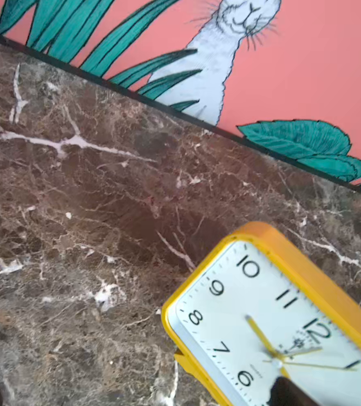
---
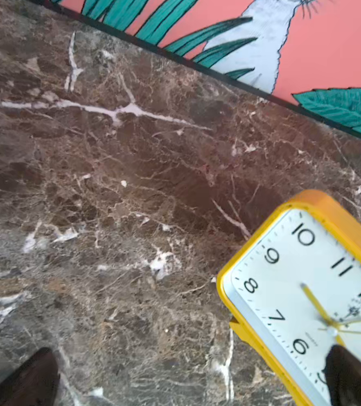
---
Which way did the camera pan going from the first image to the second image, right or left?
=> left
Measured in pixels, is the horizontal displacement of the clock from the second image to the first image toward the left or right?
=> left
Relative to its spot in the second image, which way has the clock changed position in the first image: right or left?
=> left
